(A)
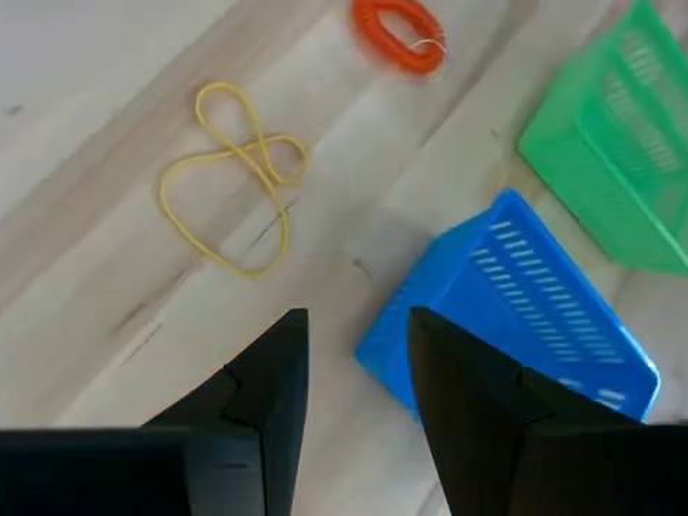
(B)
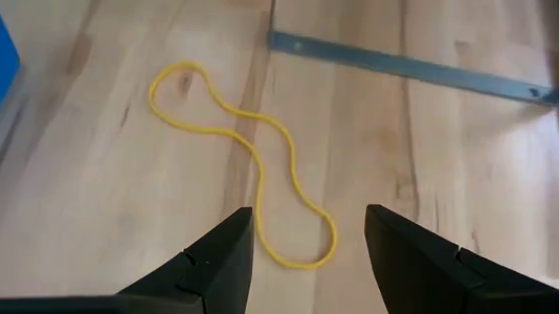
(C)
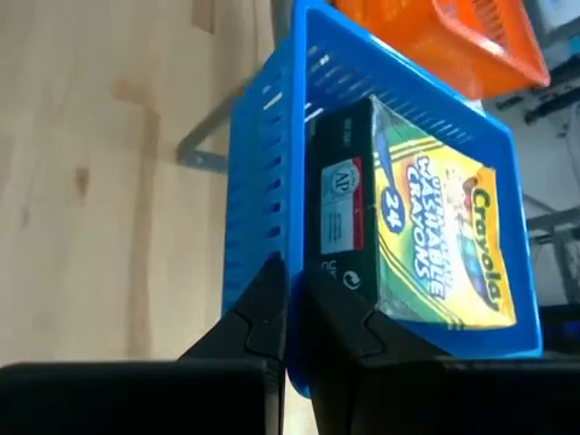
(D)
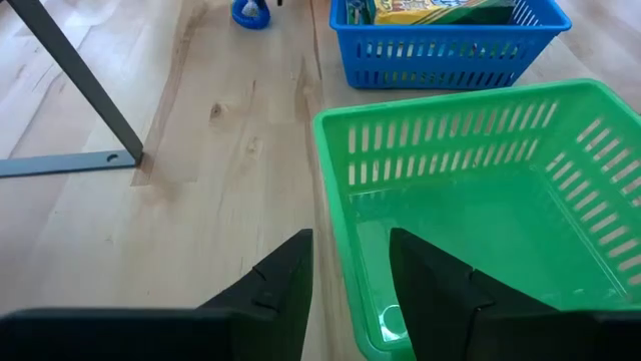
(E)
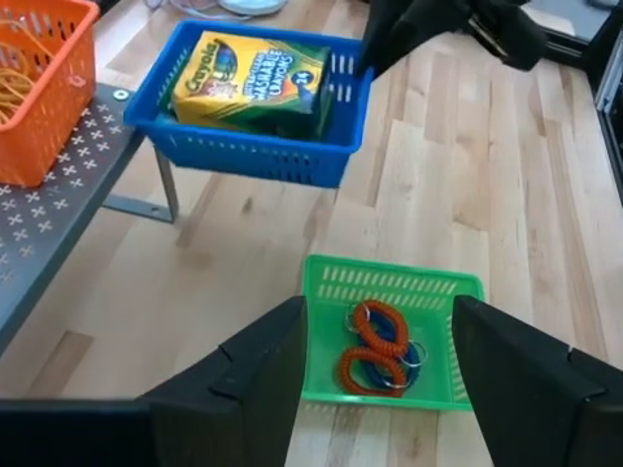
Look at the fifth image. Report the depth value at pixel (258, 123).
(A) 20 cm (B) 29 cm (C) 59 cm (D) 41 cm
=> (B) 29 cm
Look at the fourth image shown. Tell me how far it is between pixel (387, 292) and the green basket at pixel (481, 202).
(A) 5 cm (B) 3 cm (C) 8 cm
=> (C) 8 cm
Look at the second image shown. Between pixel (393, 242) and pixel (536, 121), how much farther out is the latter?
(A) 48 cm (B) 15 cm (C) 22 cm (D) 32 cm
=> (B) 15 cm
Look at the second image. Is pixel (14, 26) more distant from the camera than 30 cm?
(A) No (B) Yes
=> (A) No
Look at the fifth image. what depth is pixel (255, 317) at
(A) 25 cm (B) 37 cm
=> (B) 37 cm
